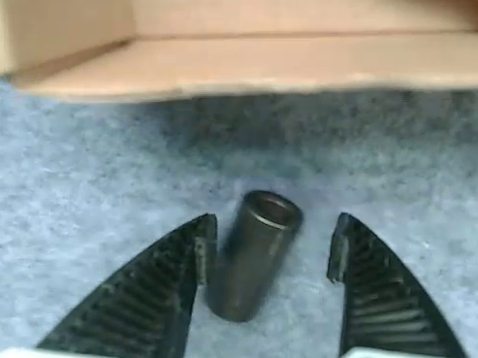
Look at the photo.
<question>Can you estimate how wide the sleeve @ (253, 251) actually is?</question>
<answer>1.7 centimeters.</answer>
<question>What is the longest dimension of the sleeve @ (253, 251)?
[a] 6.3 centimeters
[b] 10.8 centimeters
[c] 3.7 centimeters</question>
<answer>[c] 3.7 centimeters</answer>
